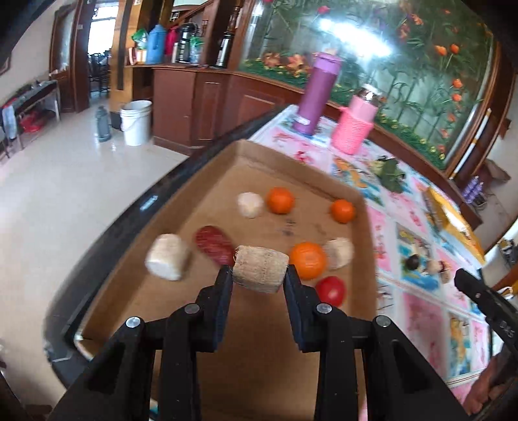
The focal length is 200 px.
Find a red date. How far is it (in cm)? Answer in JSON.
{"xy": [213, 243], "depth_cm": 16.4}
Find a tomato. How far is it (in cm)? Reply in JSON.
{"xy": [331, 291], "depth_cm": 15.8}
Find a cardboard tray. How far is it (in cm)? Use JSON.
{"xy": [265, 372], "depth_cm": 12.2}
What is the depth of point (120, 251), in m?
0.160
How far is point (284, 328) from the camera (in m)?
0.151
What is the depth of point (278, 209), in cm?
22.7
